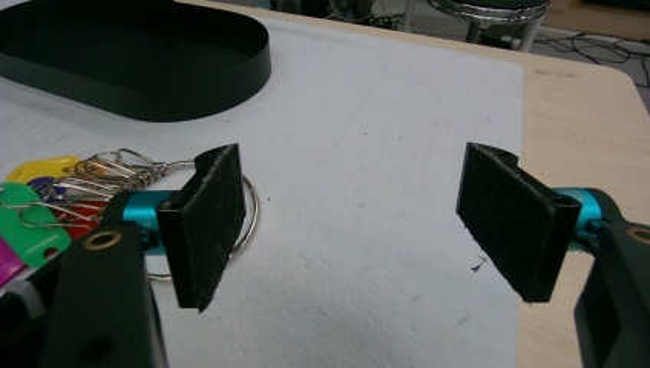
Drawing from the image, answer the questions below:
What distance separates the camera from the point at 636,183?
22.1cm

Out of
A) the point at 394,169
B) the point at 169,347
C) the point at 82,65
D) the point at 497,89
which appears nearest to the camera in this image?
the point at 169,347

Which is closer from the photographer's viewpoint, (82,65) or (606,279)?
(606,279)

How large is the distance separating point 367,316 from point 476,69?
0.263 m

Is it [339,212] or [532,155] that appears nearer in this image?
[339,212]

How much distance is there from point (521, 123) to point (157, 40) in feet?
1.195

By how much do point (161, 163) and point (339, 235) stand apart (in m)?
0.126

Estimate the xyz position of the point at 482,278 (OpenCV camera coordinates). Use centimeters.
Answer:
(7.8, 4.6, 16.3)

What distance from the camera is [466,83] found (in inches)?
11.54

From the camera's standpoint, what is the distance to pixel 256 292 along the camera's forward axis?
159mm

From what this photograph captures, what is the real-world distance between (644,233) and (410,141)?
173mm

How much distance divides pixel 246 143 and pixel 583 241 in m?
0.202

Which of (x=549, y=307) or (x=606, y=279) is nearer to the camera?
(x=606, y=279)

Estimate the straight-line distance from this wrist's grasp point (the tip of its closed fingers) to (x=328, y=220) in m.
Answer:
0.077

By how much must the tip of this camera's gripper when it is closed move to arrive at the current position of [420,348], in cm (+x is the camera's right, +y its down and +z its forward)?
(3.2, 6.1, 2.8)

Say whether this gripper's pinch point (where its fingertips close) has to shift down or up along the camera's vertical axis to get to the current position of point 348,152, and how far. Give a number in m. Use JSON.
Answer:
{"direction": "up", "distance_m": 0.030}

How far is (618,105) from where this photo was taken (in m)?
0.291

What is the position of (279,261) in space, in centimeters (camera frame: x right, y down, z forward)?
(-2.3, 3.9, 17.0)

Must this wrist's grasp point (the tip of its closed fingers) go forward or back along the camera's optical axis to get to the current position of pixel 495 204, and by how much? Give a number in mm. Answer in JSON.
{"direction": "back", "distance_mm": 21}

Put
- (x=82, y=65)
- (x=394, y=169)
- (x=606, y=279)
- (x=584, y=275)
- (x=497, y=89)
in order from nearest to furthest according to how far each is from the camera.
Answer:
(x=606, y=279) < (x=584, y=275) < (x=394, y=169) < (x=497, y=89) < (x=82, y=65)

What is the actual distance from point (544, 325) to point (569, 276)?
34 mm

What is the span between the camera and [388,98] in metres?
0.276

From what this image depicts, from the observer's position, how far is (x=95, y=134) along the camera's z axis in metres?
0.244

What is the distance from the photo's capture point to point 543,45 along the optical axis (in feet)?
5.709

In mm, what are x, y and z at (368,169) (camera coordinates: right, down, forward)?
(29, -10, 217)

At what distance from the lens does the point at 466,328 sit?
0.146 metres

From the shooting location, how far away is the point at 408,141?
0.775ft
